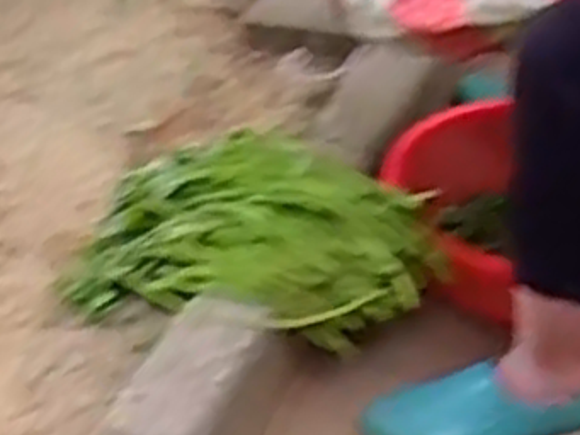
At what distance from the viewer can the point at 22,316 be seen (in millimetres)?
1310

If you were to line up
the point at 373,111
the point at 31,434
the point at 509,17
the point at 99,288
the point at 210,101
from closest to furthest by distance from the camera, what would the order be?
the point at 509,17 → the point at 31,434 → the point at 99,288 → the point at 373,111 → the point at 210,101

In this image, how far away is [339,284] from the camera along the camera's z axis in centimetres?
119.5

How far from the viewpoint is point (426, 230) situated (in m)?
1.235

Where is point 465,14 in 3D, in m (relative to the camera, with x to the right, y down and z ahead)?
(0.150, -0.174, 1.027)

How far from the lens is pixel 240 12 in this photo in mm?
1836

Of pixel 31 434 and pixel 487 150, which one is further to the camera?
pixel 487 150

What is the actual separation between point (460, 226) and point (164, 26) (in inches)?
24.65

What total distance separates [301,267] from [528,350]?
0.778 feet

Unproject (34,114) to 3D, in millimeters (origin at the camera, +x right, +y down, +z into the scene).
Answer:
(-343, -138, 1590)

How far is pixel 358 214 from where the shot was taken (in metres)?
1.216

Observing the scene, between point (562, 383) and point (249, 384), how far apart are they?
0.295 metres

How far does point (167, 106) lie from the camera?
1.699 metres

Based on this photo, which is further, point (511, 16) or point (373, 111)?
point (373, 111)

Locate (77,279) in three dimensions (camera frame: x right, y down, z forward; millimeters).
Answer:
(-238, 69, 1322)

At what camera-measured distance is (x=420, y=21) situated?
104.9cm

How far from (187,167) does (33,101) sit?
1.388 feet

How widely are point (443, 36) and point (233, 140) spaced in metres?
0.323

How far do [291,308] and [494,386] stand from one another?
0.215 m

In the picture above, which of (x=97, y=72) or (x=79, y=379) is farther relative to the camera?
(x=97, y=72)

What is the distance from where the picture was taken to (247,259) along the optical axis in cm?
118.7

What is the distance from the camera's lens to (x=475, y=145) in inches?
60.82

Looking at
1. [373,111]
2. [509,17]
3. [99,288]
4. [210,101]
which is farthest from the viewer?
[210,101]
